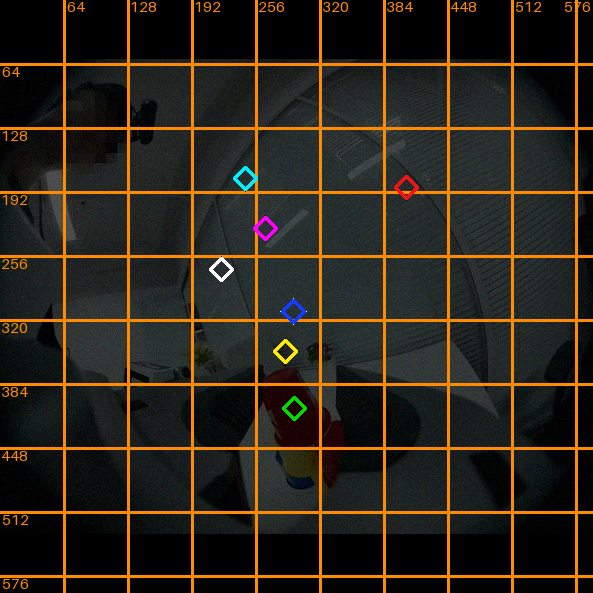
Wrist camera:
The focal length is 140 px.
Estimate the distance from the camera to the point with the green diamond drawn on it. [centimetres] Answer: 12.0 centimetres
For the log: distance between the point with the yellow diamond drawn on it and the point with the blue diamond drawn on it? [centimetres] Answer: 26.7 centimetres
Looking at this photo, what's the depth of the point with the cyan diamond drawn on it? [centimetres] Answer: 81.0 centimetres
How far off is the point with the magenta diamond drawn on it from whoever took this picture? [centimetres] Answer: 75.3 centimetres
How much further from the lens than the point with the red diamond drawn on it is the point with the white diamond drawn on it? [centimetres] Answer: 77.1 centimetres
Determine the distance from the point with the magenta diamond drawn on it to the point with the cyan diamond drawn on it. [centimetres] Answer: 50.7 centimetres
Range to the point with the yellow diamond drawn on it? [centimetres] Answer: 79.9 centimetres
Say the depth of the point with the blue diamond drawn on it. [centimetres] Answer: 71.9 centimetres
